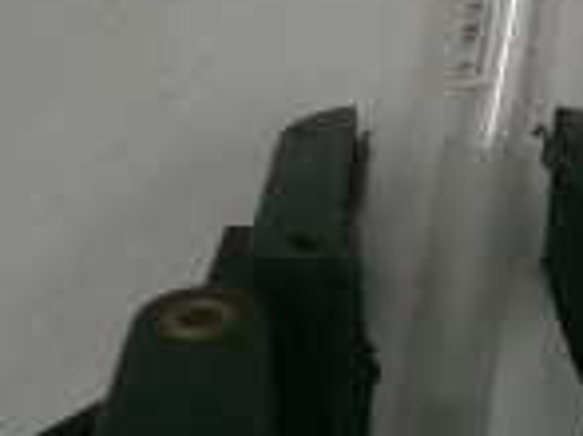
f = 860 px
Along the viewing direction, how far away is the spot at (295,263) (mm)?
73 mm.
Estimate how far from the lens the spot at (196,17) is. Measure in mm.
119 mm.
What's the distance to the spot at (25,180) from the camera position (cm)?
11.7 cm.
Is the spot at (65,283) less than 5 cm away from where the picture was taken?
No.
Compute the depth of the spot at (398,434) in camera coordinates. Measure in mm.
108 mm.
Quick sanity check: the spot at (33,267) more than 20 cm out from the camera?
No.
